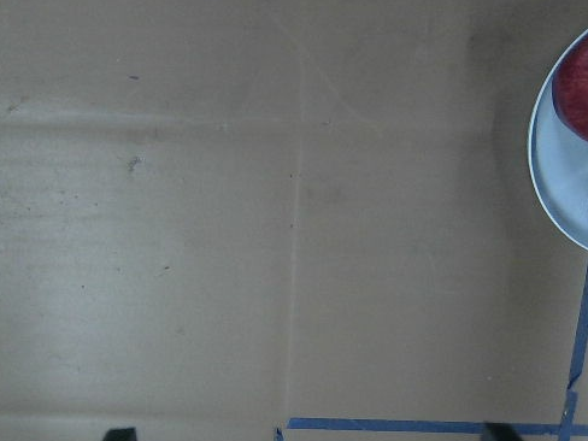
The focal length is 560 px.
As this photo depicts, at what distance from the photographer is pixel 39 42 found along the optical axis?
39.0 centimetres

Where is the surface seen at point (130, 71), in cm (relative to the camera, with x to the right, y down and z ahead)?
(-11.6, -10.6, 39.7)

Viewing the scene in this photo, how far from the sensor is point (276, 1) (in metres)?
0.395

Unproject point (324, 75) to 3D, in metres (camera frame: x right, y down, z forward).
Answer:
(0.022, -0.104, 0.405)

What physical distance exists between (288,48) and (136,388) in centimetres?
28.7

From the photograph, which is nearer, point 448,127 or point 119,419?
point 448,127

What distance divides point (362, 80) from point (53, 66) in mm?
220

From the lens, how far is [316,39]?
40.1 cm

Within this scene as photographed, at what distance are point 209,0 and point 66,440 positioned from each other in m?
0.361

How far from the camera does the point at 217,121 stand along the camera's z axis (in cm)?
40.7

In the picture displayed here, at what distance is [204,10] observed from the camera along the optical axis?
39.3cm

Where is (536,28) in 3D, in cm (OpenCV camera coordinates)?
(17.1, -13.5, 40.8)

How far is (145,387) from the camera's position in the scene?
1.445 feet

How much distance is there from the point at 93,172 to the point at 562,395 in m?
0.409

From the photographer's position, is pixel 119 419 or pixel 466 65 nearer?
pixel 466 65

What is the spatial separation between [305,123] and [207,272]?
0.441ft

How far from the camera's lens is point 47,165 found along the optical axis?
40.5 cm

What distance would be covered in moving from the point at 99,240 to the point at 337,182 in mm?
185

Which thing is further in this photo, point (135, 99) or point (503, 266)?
point (503, 266)

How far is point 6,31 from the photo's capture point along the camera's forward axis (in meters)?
0.387

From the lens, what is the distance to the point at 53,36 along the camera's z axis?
0.390 meters
